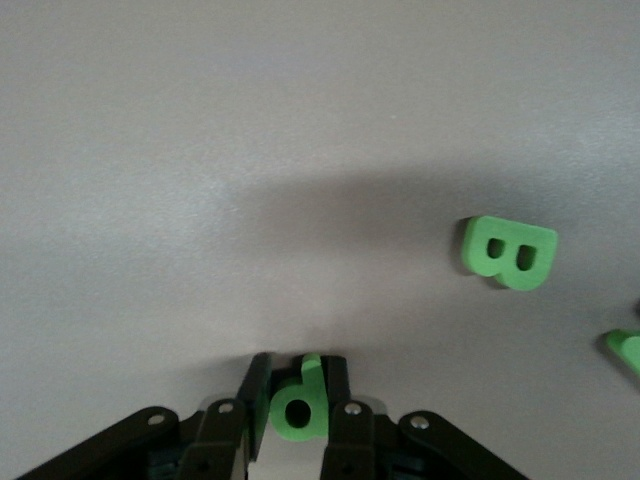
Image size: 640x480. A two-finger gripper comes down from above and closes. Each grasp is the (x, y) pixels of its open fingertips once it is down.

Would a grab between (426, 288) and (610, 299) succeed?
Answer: No

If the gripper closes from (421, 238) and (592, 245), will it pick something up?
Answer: Yes

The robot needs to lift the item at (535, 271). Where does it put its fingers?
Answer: [[486, 309], [520, 192]]

